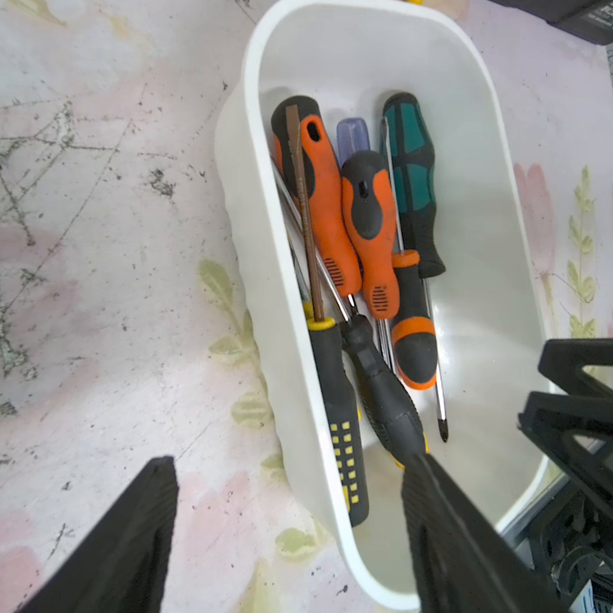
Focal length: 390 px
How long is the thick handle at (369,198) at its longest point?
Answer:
8.5 centimeters
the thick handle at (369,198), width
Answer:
2.4 centimeters
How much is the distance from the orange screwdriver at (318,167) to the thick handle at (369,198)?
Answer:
3.0 centimeters
